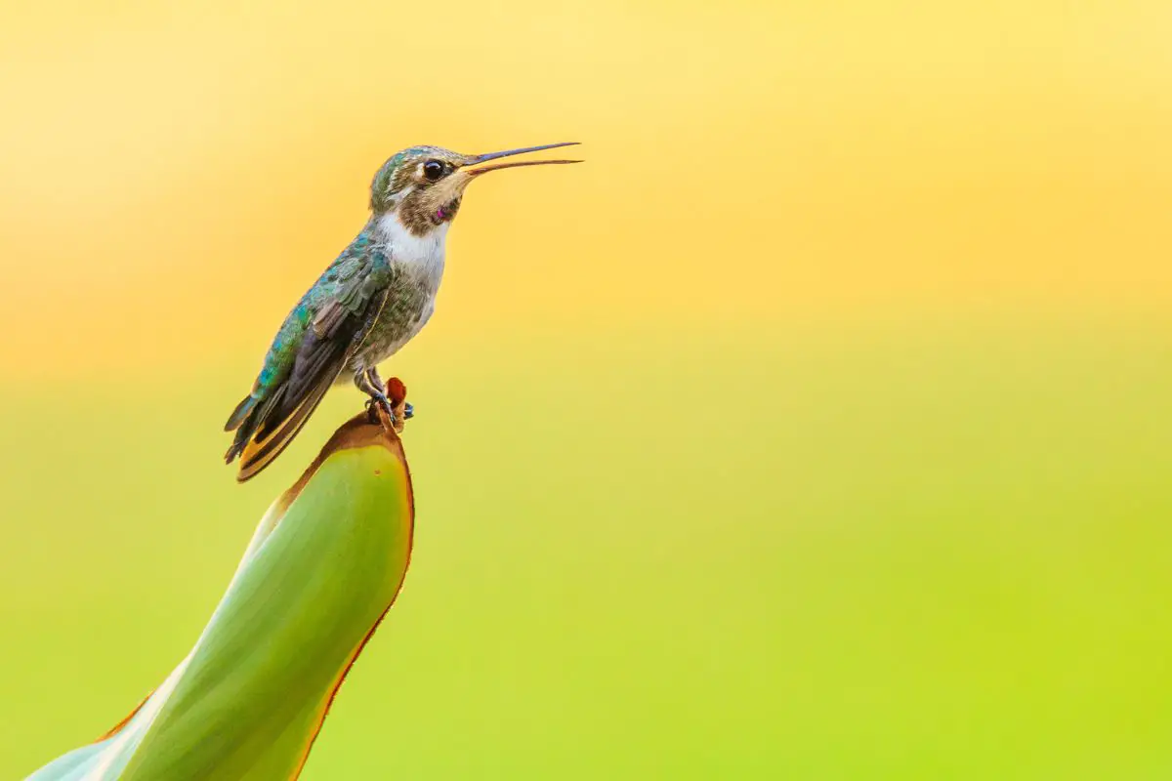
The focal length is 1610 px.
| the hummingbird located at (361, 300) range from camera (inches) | 10.9 |
